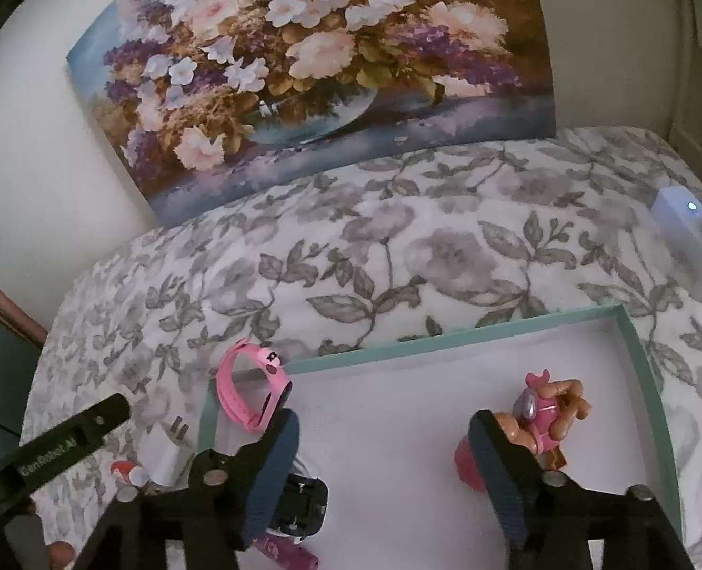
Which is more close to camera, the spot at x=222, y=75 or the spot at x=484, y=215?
the spot at x=484, y=215
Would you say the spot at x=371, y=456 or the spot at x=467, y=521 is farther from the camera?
the spot at x=371, y=456
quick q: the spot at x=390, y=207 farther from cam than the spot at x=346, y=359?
yes
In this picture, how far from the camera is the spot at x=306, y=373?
0.208 meters
